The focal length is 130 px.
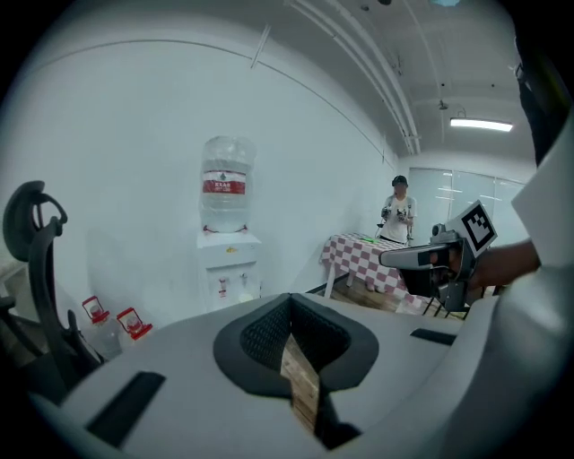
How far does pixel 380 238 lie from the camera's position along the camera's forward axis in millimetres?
1470

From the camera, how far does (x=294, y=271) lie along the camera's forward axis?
121.3 cm

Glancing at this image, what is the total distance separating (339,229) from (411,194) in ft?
9.832

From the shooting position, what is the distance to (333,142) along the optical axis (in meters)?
1.174

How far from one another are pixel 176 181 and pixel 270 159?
23.29 inches

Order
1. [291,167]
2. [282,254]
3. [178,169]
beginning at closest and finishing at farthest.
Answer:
[178,169] < [291,167] < [282,254]

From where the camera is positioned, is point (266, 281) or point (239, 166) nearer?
point (239, 166)

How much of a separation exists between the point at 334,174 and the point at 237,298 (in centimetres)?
134.0

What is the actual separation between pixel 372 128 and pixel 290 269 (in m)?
2.446

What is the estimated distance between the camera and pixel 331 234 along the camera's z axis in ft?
4.662

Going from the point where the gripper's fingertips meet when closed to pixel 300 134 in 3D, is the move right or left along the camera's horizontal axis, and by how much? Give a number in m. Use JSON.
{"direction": "right", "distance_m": 0.102}

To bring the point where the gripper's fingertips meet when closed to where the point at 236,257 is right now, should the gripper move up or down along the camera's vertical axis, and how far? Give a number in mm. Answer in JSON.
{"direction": "down", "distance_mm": 73}

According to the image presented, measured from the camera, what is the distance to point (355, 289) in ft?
5.192

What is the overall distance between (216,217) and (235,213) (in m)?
0.087

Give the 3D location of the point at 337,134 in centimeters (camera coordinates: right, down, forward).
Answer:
(52.7, -100.1, 119.4)

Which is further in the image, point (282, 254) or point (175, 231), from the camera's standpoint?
point (282, 254)

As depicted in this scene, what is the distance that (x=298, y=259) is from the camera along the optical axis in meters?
1.204

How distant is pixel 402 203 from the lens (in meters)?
1.272

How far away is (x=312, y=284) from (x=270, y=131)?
1482 mm

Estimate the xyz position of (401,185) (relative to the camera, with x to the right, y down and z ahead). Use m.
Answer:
(1.307, -0.511, 1.239)

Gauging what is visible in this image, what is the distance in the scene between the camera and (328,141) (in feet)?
3.729

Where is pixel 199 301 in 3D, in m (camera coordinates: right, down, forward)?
(-0.585, 0.483, 0.750)

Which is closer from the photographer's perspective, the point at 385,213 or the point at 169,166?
the point at 169,166

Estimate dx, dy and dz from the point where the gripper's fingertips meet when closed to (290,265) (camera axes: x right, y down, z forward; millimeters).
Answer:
(18, 266, 1056)

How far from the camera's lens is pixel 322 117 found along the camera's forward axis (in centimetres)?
103.7

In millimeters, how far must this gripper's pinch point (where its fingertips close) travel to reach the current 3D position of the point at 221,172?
569

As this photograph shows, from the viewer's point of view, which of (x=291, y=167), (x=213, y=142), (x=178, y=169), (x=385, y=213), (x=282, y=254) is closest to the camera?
(x=213, y=142)
